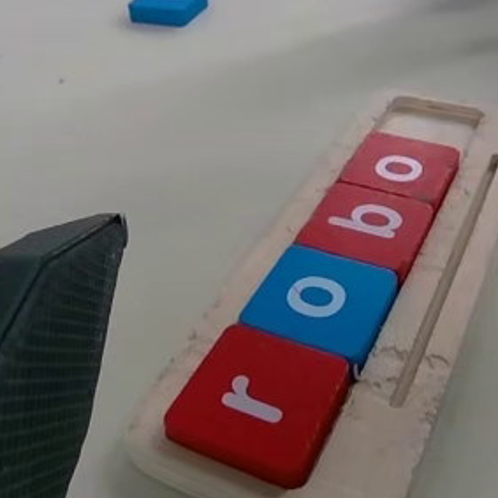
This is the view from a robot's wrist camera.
1. Does the blue block at column 322, row 301 measure less than 8 cm from side to side?
yes
